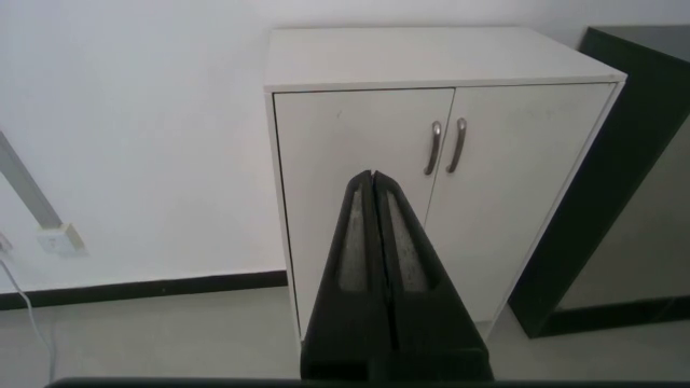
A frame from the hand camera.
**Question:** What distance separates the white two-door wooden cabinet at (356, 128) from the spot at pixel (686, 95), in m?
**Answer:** approximately 0.580 metres

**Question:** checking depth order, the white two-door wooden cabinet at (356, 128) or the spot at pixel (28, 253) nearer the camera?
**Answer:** the white two-door wooden cabinet at (356, 128)

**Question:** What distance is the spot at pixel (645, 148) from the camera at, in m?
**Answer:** approximately 0.676 metres

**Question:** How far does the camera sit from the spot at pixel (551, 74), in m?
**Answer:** approximately 0.541 metres

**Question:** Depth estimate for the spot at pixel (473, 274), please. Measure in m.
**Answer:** approximately 0.855 metres

